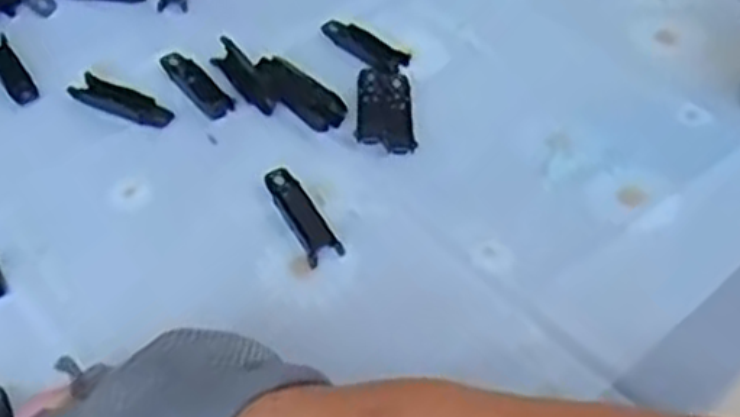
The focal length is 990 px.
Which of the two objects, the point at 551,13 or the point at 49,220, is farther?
the point at 551,13

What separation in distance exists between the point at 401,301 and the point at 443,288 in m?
0.021

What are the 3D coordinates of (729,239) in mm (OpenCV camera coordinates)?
(178, 15, 489)

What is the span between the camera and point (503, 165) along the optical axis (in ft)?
1.758

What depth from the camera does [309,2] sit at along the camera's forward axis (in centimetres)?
63.0

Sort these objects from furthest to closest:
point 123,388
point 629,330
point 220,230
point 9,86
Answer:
point 9,86
point 220,230
point 629,330
point 123,388

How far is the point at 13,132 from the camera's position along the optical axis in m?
0.549

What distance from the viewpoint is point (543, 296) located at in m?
0.469

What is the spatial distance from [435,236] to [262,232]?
0.286 feet

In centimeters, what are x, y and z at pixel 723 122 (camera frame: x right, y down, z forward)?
(19.7, -4.8, 54.6)

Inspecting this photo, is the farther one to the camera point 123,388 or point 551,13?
point 551,13

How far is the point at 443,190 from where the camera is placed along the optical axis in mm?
521

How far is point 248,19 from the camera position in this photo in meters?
0.612

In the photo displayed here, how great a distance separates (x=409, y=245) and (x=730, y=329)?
0.509 ft

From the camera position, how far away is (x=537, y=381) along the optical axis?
443 mm

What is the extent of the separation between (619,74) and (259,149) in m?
0.220

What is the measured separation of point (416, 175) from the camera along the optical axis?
1.726 ft

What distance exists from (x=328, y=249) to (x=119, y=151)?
138mm

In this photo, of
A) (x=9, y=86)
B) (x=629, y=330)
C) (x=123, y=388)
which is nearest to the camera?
(x=123, y=388)

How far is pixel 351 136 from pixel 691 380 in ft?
0.710

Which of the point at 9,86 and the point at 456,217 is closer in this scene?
the point at 456,217

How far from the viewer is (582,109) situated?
22.16 inches

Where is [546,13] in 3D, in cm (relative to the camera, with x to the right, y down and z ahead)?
(11.4, -12.5, 63.0)
